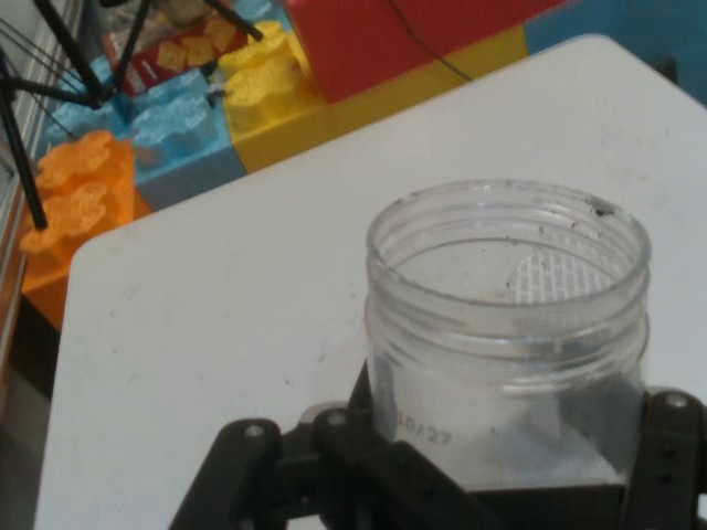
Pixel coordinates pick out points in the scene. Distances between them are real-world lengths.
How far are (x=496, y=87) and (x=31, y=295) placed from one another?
573mm

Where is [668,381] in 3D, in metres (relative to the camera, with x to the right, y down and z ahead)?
(0.183, 0.070, 0.397)

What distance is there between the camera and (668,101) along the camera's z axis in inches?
22.53

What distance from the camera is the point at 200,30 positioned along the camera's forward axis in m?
0.99

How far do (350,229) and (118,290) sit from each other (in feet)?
0.70

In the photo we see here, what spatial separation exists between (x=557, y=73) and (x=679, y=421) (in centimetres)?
57.7

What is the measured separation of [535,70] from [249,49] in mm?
504

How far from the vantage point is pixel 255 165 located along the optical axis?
93.3 cm

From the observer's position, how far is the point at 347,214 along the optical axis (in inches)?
23.07

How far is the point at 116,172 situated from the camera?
90.5cm

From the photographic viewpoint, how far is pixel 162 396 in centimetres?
49.5

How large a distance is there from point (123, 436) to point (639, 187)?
423 millimetres

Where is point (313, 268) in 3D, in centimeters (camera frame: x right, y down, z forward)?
(-3.7, 0.5, 54.9)

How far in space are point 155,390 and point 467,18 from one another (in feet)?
2.10

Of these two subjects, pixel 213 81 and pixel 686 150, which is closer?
pixel 686 150

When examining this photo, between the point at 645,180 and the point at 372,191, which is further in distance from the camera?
the point at 372,191

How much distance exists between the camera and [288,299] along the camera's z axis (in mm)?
531

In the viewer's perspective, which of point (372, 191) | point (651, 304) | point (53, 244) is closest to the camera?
point (651, 304)

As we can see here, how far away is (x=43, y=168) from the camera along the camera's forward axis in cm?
91.4

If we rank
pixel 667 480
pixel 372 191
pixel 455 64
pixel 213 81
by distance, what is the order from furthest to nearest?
pixel 213 81
pixel 455 64
pixel 372 191
pixel 667 480

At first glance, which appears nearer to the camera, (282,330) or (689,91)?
(282,330)

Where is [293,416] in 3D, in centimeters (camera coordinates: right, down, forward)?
(-4.4, 10.4, 45.1)

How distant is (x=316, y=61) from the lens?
0.86 m
